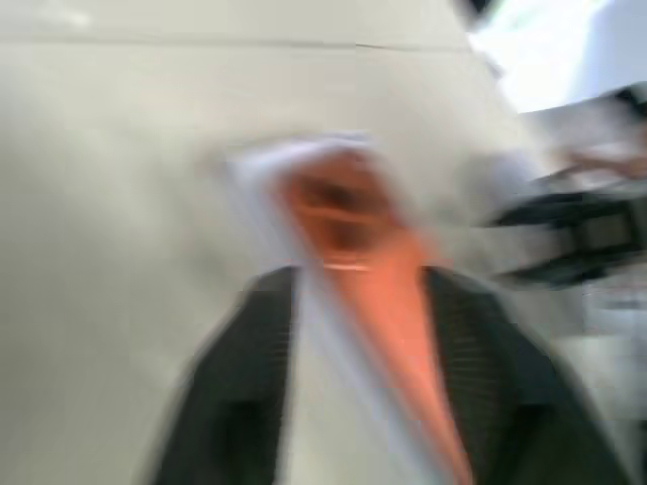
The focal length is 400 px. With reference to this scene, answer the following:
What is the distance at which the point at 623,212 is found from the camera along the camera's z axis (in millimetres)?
238

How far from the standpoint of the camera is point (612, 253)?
9.63 inches

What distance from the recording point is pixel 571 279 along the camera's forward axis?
26.9 cm

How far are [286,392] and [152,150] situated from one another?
4.74 inches

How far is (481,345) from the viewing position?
0.07 m

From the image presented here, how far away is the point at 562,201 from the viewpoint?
0.25 m

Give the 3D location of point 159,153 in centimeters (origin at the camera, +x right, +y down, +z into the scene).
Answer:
(-6.5, -3.6, 15.7)

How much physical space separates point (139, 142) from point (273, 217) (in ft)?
0.20

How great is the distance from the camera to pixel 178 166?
16.0 centimetres

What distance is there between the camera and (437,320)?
0.300 ft

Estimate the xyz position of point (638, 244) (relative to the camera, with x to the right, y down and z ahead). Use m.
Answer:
(0.189, 0.000, 0.236)

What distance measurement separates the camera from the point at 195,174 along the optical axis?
0.16 metres

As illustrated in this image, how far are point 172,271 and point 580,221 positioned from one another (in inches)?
9.55

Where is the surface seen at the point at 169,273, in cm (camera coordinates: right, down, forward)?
(-5.3, 1.0, 13.7)

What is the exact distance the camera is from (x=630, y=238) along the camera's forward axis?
0.24 meters
